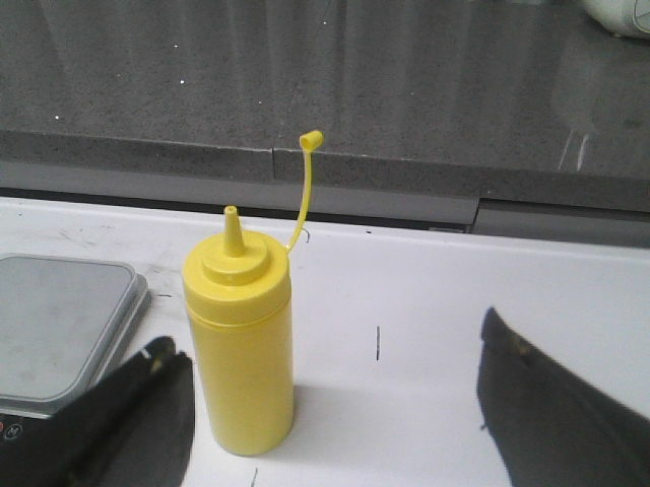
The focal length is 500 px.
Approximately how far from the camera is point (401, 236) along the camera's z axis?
55.5 cm

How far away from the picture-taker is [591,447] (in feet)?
0.227

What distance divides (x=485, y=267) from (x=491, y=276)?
0.014 m

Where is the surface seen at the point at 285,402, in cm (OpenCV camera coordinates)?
(-2.5, 11.8, 34.8)

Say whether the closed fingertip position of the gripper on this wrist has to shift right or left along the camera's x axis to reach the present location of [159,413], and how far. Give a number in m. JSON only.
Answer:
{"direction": "left", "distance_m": 0.034}

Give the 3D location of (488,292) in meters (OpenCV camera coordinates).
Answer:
(0.163, 0.060, 0.493)

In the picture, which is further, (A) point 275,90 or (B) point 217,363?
(A) point 275,90

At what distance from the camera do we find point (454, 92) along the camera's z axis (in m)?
0.634

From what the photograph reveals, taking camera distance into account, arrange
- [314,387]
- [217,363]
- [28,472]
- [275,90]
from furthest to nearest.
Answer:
1. [275,90]
2. [314,387]
3. [217,363]
4. [28,472]

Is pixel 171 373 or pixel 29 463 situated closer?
pixel 29 463

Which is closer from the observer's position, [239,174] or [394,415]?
[394,415]

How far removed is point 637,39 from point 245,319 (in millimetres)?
849

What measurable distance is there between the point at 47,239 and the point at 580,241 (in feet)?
1.908

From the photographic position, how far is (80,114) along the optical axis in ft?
1.843

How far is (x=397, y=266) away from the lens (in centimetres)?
51.9

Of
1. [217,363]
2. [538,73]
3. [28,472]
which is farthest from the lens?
[538,73]

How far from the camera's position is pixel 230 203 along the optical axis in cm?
57.9

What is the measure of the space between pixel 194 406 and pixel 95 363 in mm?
308

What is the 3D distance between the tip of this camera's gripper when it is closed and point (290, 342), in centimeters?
21.0

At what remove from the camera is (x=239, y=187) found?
55.8 cm

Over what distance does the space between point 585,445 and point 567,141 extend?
53.9cm

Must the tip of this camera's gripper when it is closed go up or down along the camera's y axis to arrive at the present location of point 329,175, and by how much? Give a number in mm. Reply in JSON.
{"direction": "up", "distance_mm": 92}

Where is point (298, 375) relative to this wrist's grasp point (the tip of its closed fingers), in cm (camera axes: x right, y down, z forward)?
(-2.3, 8.7, 29.7)

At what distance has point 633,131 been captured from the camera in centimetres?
56.4

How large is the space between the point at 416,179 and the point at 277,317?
0.929ft

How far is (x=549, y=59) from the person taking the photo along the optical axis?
0.733m

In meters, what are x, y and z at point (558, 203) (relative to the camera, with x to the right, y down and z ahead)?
(0.242, -0.029, 0.516)
